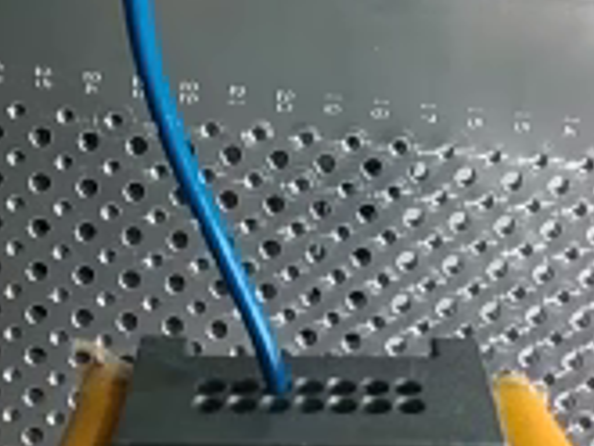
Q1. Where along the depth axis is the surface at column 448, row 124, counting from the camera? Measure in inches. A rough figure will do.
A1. 18 in, roughly.

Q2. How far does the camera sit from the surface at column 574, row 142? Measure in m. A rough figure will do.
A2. The camera is 0.45 m from the surface at column 574, row 142.

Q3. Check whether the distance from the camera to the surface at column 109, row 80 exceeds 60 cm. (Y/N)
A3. N

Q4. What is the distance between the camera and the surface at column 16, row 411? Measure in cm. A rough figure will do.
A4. Somewhere near 49 cm.

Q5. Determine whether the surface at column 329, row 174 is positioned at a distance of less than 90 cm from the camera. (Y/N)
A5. Y

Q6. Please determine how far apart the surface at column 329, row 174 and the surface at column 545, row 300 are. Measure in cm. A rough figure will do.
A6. approx 11 cm

